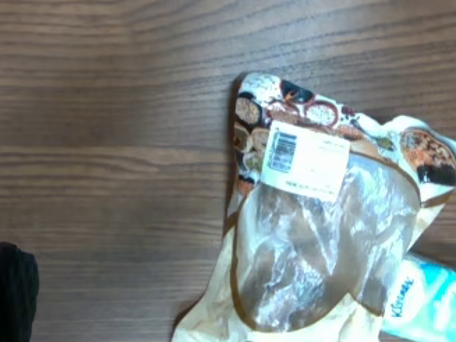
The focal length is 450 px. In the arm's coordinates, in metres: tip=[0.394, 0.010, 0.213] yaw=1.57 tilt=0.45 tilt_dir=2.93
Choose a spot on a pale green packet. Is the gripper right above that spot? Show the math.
Pale green packet: pixel (426, 317)
Spot straight below the gripper: (212, 156)
Offset right in the picture ≈ 0.144 m
Offset up in the picture ≈ -0.107 m
Picture right, in the arm's axes = (cos(yaw), sin(yaw)) = (cos(1.57), sin(1.57)) = (0.001, 1.000)
Picture up, in the arm's axes = (-sin(yaw), cos(yaw)) = (-1.000, 0.001)
Move = offset right × picture right + offset up × picture up = 0.144 × (0.001, 1.000) + (-0.107) × (-1.000, 0.001) = (0.107, 0.144) m
Target = tip + move = (0.394, 0.010) + (0.107, 0.144) = (0.501, 0.154) m
Length of the move = √(0.107² + 0.144²) = 0.179 m
Lined up (within 0.02 m)? 0.179 ≥ 0.02, so no
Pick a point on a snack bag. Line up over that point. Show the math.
Snack bag: pixel (347, 180)
Spot straight below the gripper: (212, 156)
Offset right in the picture ≈ 0.079 m
Offset up in the picture ≈ -0.009 m
Picture right, in the arm's axes = (cos(yaw), sin(yaw)) = (cos(1.57), sin(1.57)) = (0.001, 1.000)
Picture up, in the arm's axes = (-sin(yaw), cos(yaw)) = (-1.000, 0.001)
Move = offset right × picture right + offset up × picture up = 0.079 × (0.001, 1.000) + (-0.009) × (-1.000, 0.001) = (0.009, 0.079) m
Target = tip + move = (0.394, 0.010) + (0.009, 0.079) = (0.403, 0.089) m
Length of the move = √(0.009² + 0.079²) = 0.080 m
Lined up already (within 0.02 m)? 0.080 ≥ 0.02, so no
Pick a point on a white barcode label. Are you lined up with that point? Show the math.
White barcode label: pixel (307, 154)
Spot straight below the gripper: (212, 156)
Offset right in the picture ≈ 0.054 m
Offset up in the picture ≈ 0.006 m
Picture right, in the arm's axes = (cos(yaw), sin(yaw)) = (cos(1.57), sin(1.57)) = (0.001, 1.000)
Picture up, in the arm's axes = (-sin(yaw), cos(yaw)) = (-1.000, 0.001)
Move = offset right × picture right + offset up × picture up = 0.054 × (0.001, 1.000) + 0.006 × (-1.000, 0.001) = (-0.006, 0.054) m
Target = tip + move = (0.394, 0.010) + (-0.006, 0.054) = (0.388, 0.064) m
Length of the move = √((-0.006)² + 0.054²) = 0.054 m
Lined up (within 0.02 m)? 0.054 ≥ 0.02, so no
